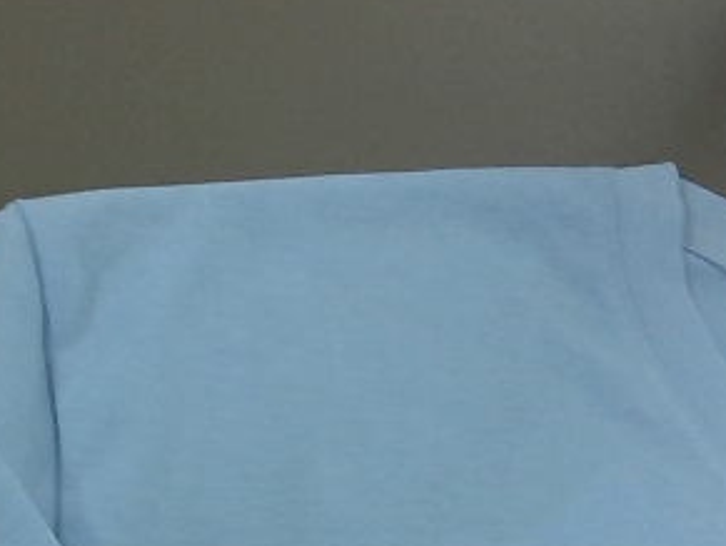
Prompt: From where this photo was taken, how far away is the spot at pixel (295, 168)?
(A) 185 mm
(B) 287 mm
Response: B

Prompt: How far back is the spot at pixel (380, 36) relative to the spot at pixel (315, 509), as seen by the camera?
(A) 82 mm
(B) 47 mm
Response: A

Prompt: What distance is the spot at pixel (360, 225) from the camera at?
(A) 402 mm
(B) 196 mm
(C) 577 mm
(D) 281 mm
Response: D

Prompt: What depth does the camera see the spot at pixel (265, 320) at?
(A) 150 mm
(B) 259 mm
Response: B

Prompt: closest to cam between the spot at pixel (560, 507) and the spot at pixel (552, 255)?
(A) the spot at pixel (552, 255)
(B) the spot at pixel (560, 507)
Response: B

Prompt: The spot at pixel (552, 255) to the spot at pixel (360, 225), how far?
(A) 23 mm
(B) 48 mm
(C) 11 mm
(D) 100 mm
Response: B

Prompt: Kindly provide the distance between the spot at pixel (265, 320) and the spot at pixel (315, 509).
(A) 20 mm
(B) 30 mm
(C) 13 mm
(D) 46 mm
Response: D

